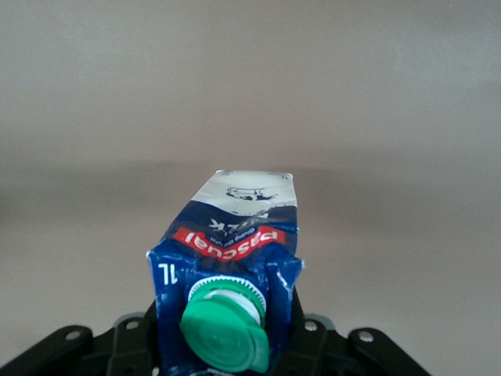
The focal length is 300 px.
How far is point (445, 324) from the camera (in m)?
0.62
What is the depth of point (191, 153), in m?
0.49
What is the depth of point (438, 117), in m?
0.48
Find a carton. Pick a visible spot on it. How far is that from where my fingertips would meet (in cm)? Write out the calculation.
Where the fingertips would meet: at (232, 299), depth ≈ 16.4 cm
Carton: at (235, 235), depth ≈ 12.9 cm
Forward = object depth − fingertip depth = 12.9 − 16.4 = -3.5 cm
Right of the fingertips ≈ 0.3 cm
Down from the fingertips ≈ -4.0 cm
Straight-line distance = √(forward² + right² + down²) = √((-3.5)² + 0.3² + (-4.0)²) = 5.3 cm
